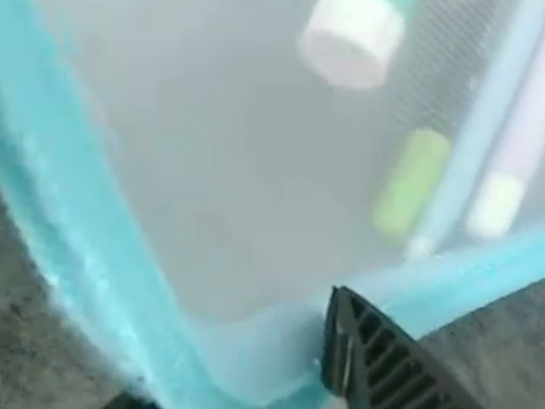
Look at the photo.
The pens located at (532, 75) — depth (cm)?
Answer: 18.4 cm
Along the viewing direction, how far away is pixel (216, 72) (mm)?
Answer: 156 mm
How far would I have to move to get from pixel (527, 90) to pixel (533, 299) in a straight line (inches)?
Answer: 2.3 in
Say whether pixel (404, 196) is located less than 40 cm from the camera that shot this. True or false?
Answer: true
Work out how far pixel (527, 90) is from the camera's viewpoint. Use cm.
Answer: 18.4 cm
